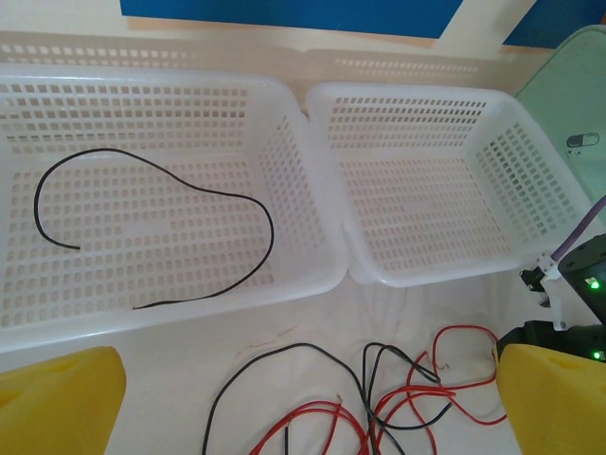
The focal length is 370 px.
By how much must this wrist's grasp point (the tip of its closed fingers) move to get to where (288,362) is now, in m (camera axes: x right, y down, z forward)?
(-0.017, 0.105, 0.291)

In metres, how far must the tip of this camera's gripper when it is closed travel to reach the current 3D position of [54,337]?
0.234

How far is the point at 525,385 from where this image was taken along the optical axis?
0.272 ft

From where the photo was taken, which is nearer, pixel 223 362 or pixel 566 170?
pixel 223 362

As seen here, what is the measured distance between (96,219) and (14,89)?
141 millimetres

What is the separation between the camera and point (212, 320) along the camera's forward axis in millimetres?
384

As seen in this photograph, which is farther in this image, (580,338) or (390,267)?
(390,267)

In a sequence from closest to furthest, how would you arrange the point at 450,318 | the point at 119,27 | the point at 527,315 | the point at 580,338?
the point at 580,338 < the point at 119,27 < the point at 450,318 < the point at 527,315

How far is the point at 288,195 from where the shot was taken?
1.350 feet

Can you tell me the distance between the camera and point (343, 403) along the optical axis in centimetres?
37.9

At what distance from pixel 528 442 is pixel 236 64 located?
49.0 centimetres

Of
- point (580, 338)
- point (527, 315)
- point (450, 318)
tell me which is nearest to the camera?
point (580, 338)

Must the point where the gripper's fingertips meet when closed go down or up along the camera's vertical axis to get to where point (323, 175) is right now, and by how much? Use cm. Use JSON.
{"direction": "up", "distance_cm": 8.7}

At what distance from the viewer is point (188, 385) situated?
1.147ft

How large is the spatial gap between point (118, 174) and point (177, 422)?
0.272 meters

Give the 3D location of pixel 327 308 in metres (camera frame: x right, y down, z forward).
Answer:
(0.027, 0.093, 0.424)

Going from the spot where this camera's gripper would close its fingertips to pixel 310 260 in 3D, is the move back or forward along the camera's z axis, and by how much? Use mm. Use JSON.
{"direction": "forward", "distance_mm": 278}

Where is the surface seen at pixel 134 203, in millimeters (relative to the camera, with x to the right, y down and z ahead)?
(-189, -26, 416)

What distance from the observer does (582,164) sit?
505mm

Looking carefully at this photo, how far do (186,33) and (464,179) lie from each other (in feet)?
1.451

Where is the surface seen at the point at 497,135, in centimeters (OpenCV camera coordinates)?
(29.6, -14.0, 56.5)

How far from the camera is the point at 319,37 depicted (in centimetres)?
47.7

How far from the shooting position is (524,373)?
0.274 feet

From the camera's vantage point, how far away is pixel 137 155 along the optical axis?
17.36 inches

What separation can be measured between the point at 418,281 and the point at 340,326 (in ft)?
0.372

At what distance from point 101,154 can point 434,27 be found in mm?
465

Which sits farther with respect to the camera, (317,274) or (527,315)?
(527,315)
